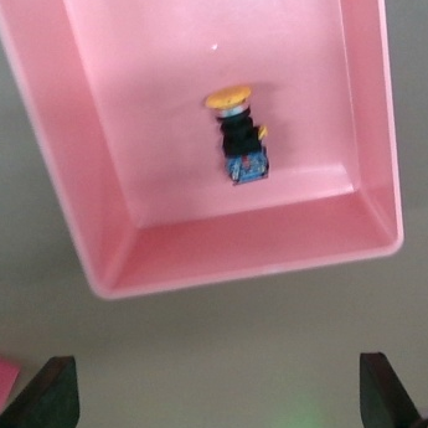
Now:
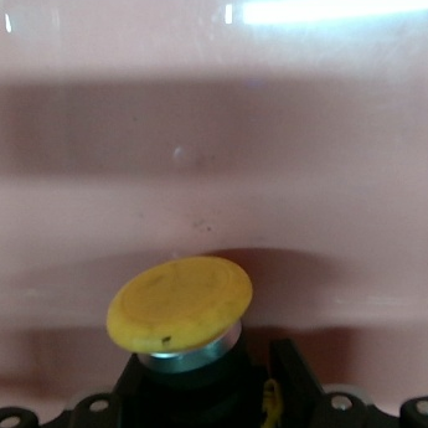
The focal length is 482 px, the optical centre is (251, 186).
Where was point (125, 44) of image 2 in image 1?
[184, 14]
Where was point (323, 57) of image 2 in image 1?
[254, 4]
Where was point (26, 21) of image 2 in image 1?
[147, 13]
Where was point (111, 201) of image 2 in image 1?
[189, 74]
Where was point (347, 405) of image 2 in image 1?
on the gripper
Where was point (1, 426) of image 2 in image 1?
on the gripper
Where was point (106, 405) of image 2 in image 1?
on the gripper
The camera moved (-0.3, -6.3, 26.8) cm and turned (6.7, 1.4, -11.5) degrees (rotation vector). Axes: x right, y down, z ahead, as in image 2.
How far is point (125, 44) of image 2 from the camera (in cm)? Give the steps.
Match in image 1: (184, 14)
Lens distortion: small
Corrected for the turn = (184, 14) rotated by (-6.7, -1.4, 11.5) degrees = (204, 64)
Disparity in x = 204 - 125 = 79 px
Pixels from centre = 204 - 251 = -47 px
Depth = (focal length * move right - pixels from centre * move ahead) / disparity = (482 * (-0.3) - (-47) * 26.8) / 79 = (-144.6 - (-1259.6)) / 79 = 1115 / 79 = 14.1 cm
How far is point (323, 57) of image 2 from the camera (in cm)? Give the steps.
Match in image 1: (254, 4)
Lens distortion: small
Corrected for the turn = (254, 4) rotated by (-6.7, -1.4, 11.5) degrees = (272, 69)
Disparity in x = 272 - 323 = -51 px
Pixels from centre = 272 - 251 = 21 px
Depth = (focal length * move right - pixels from centre * move ahead) / disparity = (482 * (-0.3) - 21 * 26.8) / (-51) = (-144.6 - 562.8) / (-51) = -707.4 / (-51) = 13.9 cm
